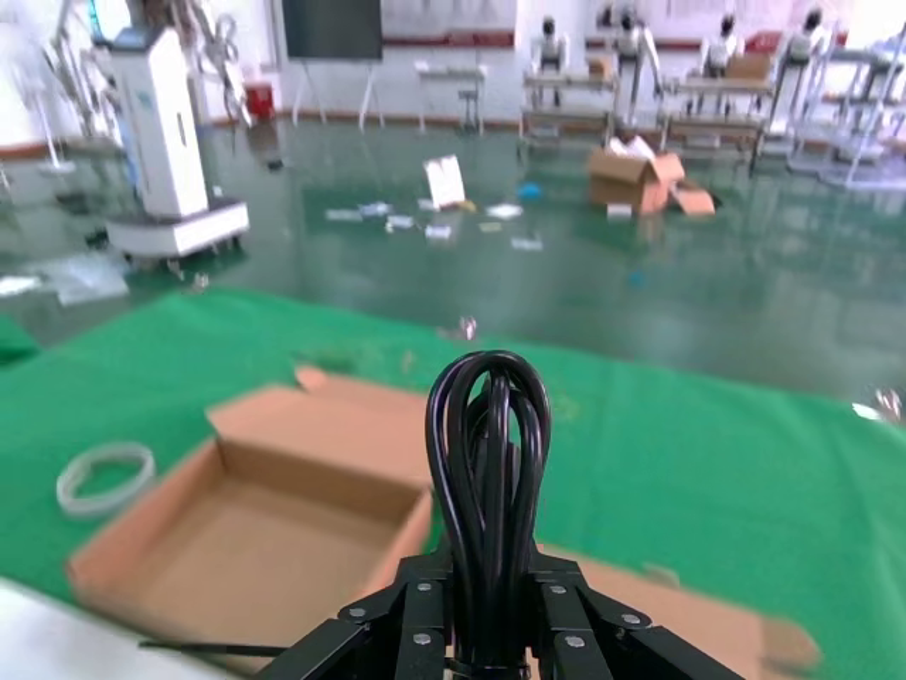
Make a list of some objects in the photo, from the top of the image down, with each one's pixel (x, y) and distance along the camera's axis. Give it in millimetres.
1. humanoid robot: [633, 43], 6280 mm
2. humanoid robot: [549, 50], 6552 mm
3. humanoid robot: [796, 54], 5906 mm
4. white desk: [474, 75], 6886 mm
5. open cardboard box: [640, 183], 4204 mm
6. white wheeled robot base: [136, 235], 2995 mm
7. white tape roll: [79, 468], 596 mm
8. open cardboard box: [300, 506], 566 mm

